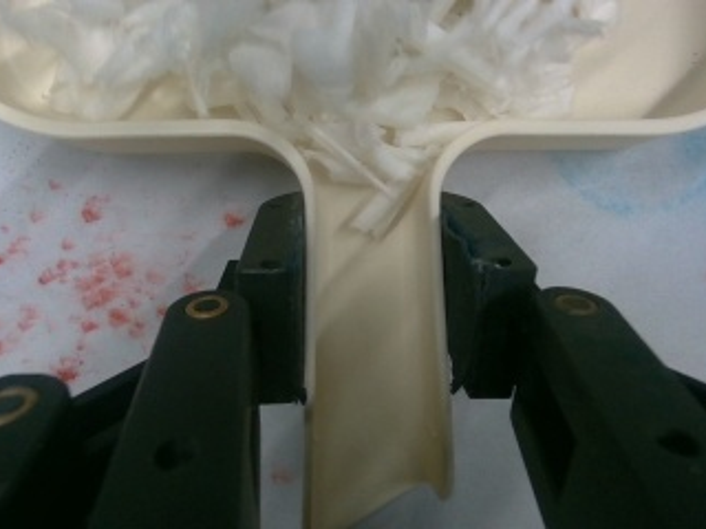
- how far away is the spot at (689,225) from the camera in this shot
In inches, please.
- That's 4 in.
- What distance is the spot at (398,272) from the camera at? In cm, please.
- Looks like 10 cm.
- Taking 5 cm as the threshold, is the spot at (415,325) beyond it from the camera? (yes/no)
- yes
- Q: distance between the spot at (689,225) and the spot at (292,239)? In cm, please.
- 10 cm or so.
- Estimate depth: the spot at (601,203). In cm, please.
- Roughly 11 cm from the viewpoint.
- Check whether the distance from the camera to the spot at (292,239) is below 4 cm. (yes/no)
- no
